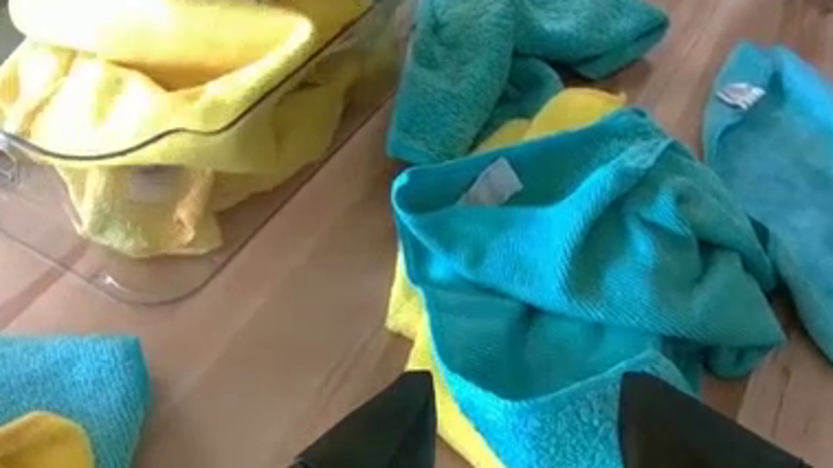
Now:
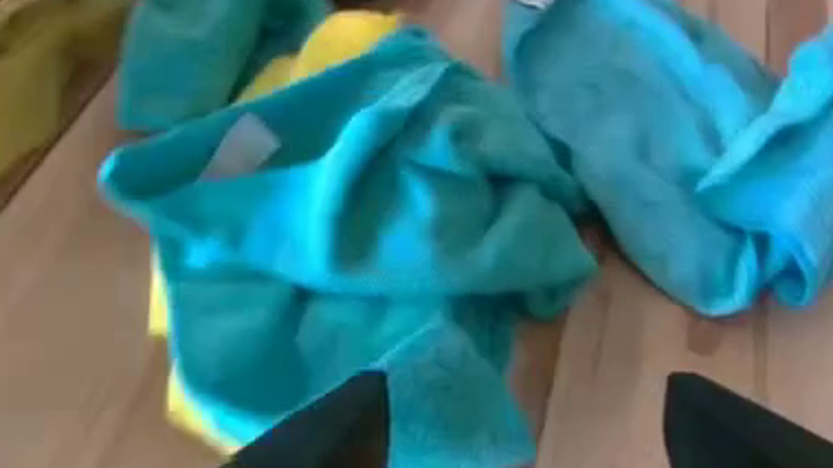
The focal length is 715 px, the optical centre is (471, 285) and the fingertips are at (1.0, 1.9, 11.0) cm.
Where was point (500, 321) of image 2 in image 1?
[691, 370]
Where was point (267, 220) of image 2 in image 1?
[505, 247]
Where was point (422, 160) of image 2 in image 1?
[648, 215]
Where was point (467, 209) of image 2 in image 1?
[681, 265]
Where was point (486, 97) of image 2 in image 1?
[700, 174]
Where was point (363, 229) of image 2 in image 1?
[591, 266]
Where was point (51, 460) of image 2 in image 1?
[301, 413]
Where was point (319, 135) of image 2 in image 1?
[555, 184]
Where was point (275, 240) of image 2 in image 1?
[512, 264]
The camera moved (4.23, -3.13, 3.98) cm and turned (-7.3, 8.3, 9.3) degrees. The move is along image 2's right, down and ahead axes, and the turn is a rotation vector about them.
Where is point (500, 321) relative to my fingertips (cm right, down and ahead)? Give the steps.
Same point in image 1: (691, 370)
Lens distortion: small
With the camera's turn undone = (691, 370) rotated by (7.3, -8.3, -9.3) degrees = (584, 250)
Parallax in x = 584 - 500 = 84 px
Pixels from centre = 584 - 471 = 113 px
Depth = (focal length * move right - pixels from centre * move ahead) / parallax = (715 * 4.23 - 113 * 3.98) / 84 = (3024.45 - 449.74) / 84 = 2574.71 / 84 = 30.7 cm
Right of the camera = (x - centre x) * depth / focal length = (500 - 471) * 30.7 / 715 = 1.2 cm
Down from the camera = (y - centre y) * depth / focal length = (321 - 285) * 30.7 / 715 = 1.5 cm
From the fingertips = (right, down, depth) - fingertips = (1.2, 1.5, 30.7) - (1.0, 1.9, 11.0) = (0.2, -0.4, 19.7) cm
Between the fingers? no
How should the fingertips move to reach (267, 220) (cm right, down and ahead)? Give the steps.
Same point in image 1: (505, 247)
Lens distortion: small
With the camera's turn undone = (505, 247) rotated by (7.3, -8.3, -9.3) degrees = (387, 158)
Parallax in x = 387 - 267 = 120 px
Pixels from centre = 387 - 471 = -84 px
Depth = (focal length * move right - pixels from centre * move ahead) / parallax = (715 * 4.23 - (-84) * 3.98) / 120 = (3024.45 - (-334.32)) / 120 = 3358.77 / 120 = 28.0 cm
Right of the camera = (x - centre x) * depth / focal length = (267 - 471) * 28.0 / 715 = -8.0 cm
Down from the camera = (y - centre y) * depth / focal length = (220 - 285) * 28.0 / 715 = -2.5 cm
From the fingertips = (right, down, depth) - fingertips = (-8.0, -2.5, 28.0) - (1.0, 1.9, 11.0) = (-9.0, -4.4, 17.0) cm
Between the fingers? no
